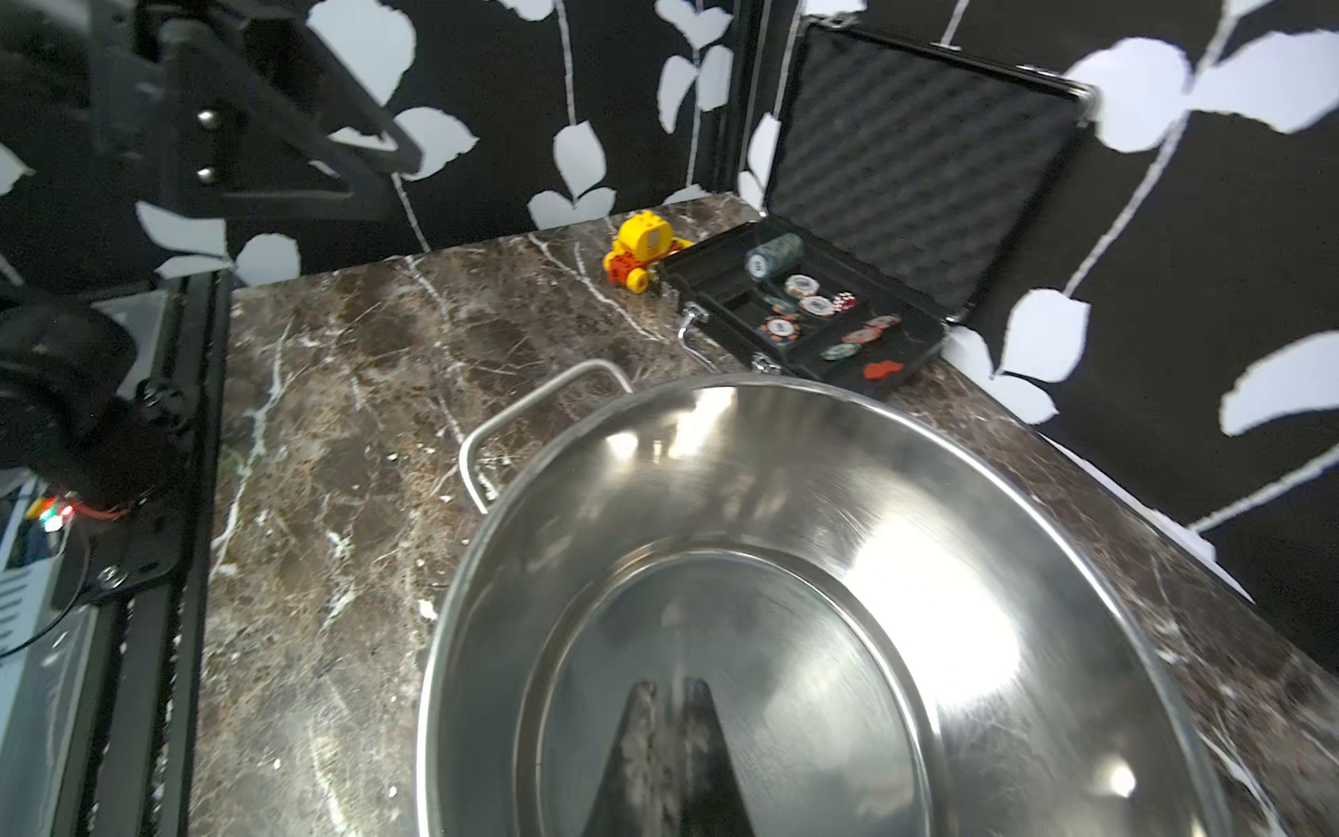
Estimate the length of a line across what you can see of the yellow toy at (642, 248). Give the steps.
Actual size ≈ 9.6 cm
Edge pixels: (610, 280), (668, 223)
Size in the image = √((668 - 610)² + (280 - 223)²) = 81 px
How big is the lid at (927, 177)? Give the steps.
Actual size ≈ 28.9 cm
Edge pixels: (778, 139), (1030, 204)
Size in the image = √((1030 - 778)² + (204 - 139)²) = 260 px
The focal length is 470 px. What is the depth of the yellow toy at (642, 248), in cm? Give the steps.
Depth = focal length · actual size / size in the image = 470 · 9.6 / 81 = 55.7 cm
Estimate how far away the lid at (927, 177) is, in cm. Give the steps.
Depth = focal length · actual size / size in the image = 470 · 28.9 / 260 = 52.2 cm
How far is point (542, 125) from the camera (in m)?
0.64
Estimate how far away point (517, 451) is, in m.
0.43
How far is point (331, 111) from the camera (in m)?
0.28
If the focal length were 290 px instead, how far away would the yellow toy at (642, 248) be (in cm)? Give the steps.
Depth = focal length · actual size / size in the image = 290 · 9.6 / 81 = 34.4 cm
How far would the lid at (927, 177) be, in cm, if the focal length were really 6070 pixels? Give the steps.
Depth = focal length · actual size / size in the image = 6070 · 28.9 / 260 = 674.7 cm
